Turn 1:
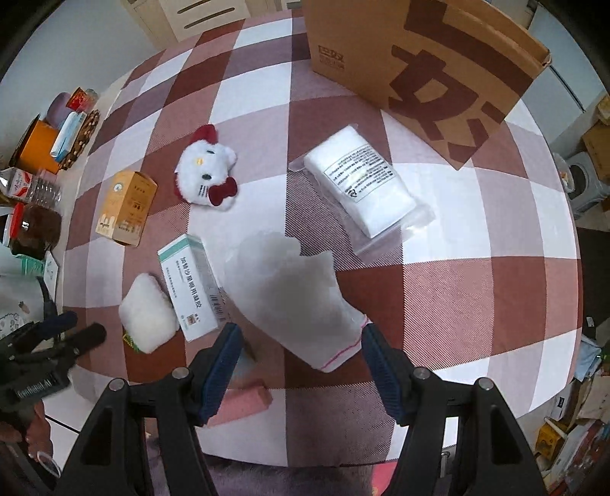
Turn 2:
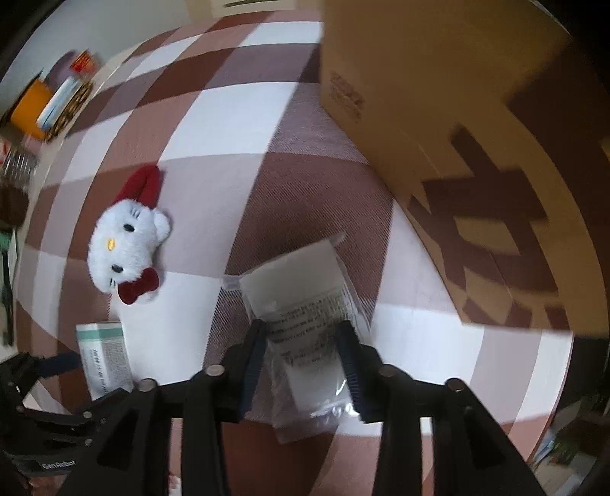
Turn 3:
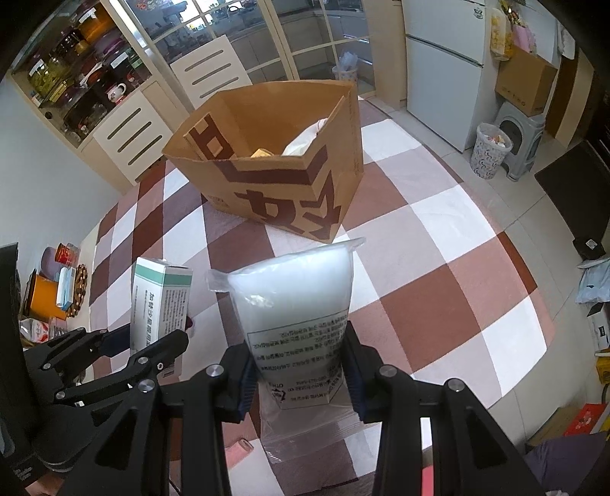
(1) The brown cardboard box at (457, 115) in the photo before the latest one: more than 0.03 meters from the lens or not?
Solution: yes
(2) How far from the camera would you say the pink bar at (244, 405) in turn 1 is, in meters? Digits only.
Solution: 0.174
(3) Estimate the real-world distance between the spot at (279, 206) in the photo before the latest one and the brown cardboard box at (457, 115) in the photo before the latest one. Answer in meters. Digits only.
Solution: 0.130
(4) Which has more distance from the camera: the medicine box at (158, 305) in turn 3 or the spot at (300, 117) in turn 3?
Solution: spot at (300, 117) in turn 3
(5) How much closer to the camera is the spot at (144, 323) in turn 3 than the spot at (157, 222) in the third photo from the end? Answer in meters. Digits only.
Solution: 0.097
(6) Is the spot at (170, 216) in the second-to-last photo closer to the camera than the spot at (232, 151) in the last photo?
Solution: yes
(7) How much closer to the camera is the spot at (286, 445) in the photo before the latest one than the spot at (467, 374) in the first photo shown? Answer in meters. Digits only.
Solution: 0.033
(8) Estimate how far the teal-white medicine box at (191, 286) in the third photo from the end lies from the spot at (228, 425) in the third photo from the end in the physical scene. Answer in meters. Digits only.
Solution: 0.152
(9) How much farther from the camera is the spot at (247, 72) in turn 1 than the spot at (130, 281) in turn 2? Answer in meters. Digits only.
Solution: 0.123
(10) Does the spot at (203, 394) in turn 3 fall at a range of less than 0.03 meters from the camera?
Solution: no
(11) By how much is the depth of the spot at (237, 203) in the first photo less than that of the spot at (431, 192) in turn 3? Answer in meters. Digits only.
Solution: 0.085
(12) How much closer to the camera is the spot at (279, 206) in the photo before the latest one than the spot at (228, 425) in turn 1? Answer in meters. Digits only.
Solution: 0.030
